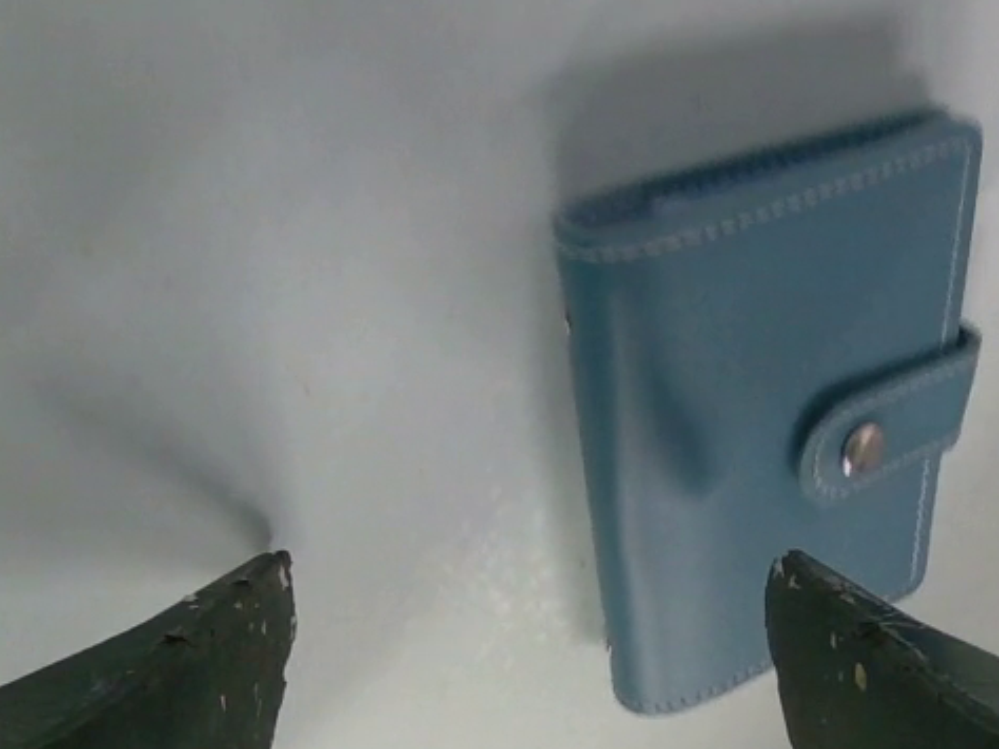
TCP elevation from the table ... 20 millimetres
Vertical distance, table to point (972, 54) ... 0 millimetres
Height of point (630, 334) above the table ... 19 millimetres
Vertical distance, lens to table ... 126 millimetres
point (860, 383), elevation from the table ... 19 millimetres
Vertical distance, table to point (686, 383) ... 19 millimetres
